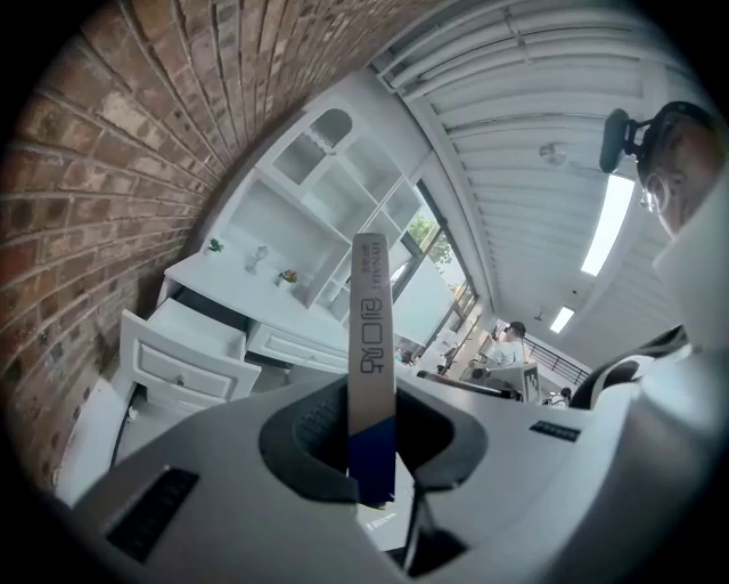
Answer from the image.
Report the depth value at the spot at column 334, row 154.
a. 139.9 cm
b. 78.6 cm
b.
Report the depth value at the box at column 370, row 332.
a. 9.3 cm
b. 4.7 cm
a.
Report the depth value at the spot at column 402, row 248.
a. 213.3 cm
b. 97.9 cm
a.
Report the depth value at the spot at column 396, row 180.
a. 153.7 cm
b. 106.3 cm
b.
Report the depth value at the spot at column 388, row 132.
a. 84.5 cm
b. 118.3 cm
b.
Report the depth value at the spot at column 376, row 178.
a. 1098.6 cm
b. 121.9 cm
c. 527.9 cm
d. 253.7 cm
b.
